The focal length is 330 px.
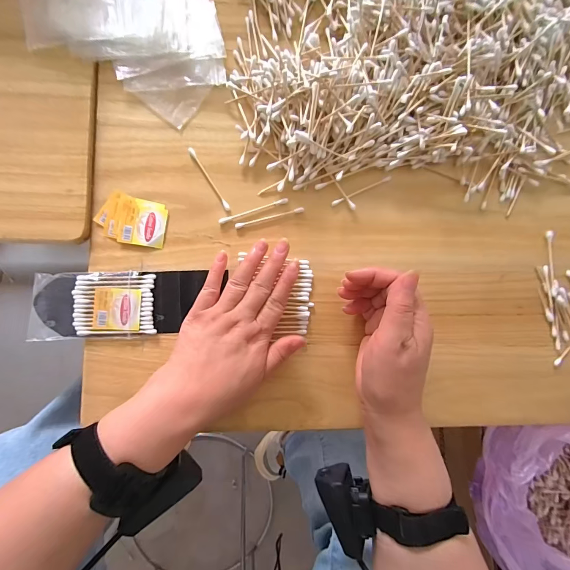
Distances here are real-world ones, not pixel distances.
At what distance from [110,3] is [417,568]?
0.555 m

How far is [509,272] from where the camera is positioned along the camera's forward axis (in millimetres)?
367

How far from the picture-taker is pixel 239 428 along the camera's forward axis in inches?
12.40

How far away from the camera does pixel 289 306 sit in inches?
12.92

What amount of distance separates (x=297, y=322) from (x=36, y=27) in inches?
14.62

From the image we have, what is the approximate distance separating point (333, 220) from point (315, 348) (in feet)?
0.439

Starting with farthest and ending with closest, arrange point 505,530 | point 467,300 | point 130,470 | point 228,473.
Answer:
1. point 228,473
2. point 505,530
3. point 467,300
4. point 130,470

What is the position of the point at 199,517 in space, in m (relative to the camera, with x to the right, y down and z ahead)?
(-0.215, 0.585, 0.801)

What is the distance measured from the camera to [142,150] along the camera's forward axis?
323 millimetres

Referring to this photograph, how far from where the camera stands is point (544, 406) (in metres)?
0.373

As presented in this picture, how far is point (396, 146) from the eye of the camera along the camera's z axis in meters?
0.336

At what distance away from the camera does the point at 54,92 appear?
0.312m

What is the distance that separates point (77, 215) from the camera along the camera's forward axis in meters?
0.304

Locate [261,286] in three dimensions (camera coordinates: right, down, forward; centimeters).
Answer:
(-2.1, 0.2, 29.3)

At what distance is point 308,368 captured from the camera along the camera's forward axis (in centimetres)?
33.0

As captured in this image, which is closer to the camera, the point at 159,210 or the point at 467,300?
the point at 159,210

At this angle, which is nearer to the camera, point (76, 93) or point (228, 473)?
point (76, 93)

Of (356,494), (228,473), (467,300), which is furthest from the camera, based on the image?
(228,473)

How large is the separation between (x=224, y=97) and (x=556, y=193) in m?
0.386

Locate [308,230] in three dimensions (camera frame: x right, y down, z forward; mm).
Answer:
(24, -56, 339)

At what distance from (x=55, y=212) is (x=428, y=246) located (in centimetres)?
37.6

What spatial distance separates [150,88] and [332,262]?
0.251m

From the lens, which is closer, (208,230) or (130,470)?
(130,470)
